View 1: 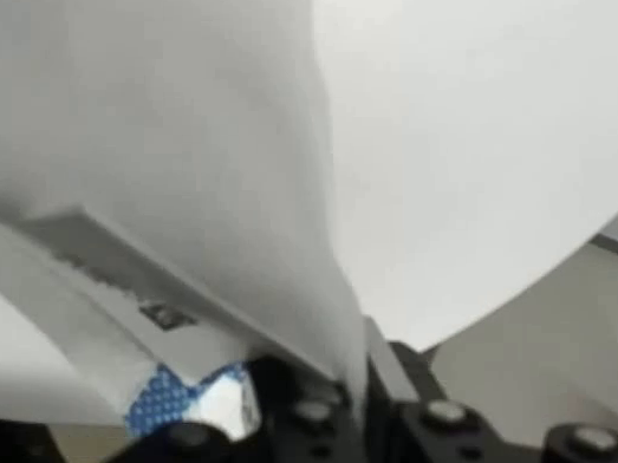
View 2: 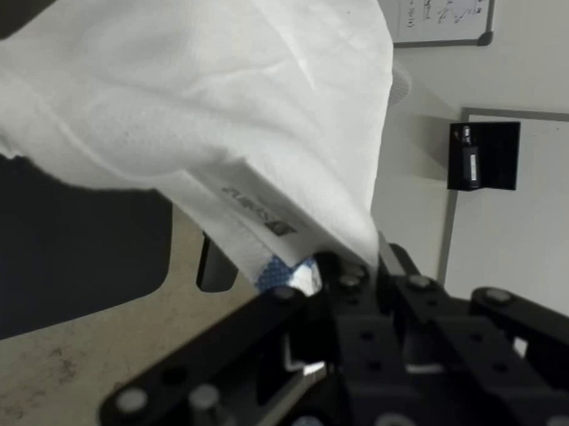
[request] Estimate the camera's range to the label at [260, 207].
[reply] From the viewpoint of this photo, the label at [260, 207] is 0.5 ft away.
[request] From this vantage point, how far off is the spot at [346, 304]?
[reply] The spot at [346, 304] has a depth from the camera of 0.4 ft.
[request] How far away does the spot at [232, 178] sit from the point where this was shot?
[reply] Looking through the camera, the spot at [232, 178] is about 0.4 ft away.
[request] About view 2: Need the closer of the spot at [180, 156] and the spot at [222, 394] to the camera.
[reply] Of the spot at [180, 156] and the spot at [222, 394], nearest the camera position is the spot at [222, 394].
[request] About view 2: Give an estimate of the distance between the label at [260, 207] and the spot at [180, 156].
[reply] The Euclidean distance from the label at [260, 207] to the spot at [180, 156] measures 0.1 ft.
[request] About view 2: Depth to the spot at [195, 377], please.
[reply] Looking through the camera, the spot at [195, 377] is about 0.3 ft away.
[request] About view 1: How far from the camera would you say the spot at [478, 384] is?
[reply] Relative to the camera, the spot at [478, 384] sits at a depth of 5.5 ft.
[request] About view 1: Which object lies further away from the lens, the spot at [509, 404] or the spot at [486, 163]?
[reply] Of the pair the spot at [509, 404] and the spot at [486, 163], the one farther out is the spot at [509, 404].
